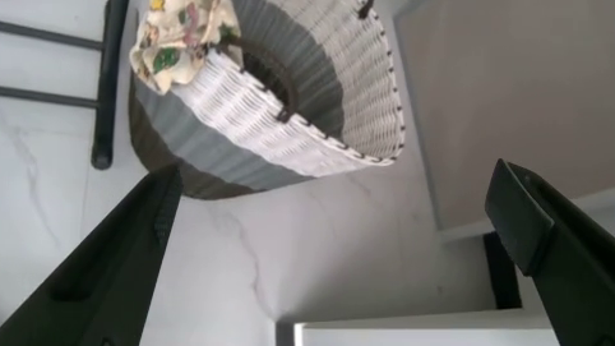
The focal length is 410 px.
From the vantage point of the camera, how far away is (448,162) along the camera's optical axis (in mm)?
1251

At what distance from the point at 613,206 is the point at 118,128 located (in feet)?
3.60

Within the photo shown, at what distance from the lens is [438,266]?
1.24 m

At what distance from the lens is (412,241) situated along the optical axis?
3.973 ft

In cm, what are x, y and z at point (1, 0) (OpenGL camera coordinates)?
(-63.3, 35.7, -84.9)

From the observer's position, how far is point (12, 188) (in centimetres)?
75.8

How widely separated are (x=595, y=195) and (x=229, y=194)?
819 millimetres

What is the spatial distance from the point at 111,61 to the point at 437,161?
934 millimetres

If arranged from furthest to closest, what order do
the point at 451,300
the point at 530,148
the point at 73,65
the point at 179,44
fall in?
the point at 451,300, the point at 530,148, the point at 73,65, the point at 179,44

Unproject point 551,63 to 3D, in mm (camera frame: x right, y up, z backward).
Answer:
(610, 274, -1036)

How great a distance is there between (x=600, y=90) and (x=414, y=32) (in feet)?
2.06

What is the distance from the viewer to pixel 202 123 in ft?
2.11

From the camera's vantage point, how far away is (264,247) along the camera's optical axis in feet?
3.20

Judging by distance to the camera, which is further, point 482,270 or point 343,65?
point 482,270

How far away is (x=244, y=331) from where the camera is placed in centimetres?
89.7

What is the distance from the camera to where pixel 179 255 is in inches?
34.30

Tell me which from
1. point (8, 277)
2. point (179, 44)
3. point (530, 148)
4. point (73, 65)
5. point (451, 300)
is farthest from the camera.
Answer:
point (451, 300)

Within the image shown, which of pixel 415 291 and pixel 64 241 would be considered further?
pixel 415 291

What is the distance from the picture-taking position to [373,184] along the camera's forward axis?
119.4 cm

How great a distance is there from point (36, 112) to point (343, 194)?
73.6 cm

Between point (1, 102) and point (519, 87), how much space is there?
1196 millimetres

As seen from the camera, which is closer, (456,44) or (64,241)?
(64,241)

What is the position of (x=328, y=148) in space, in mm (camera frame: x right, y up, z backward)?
(30, 35, -602)
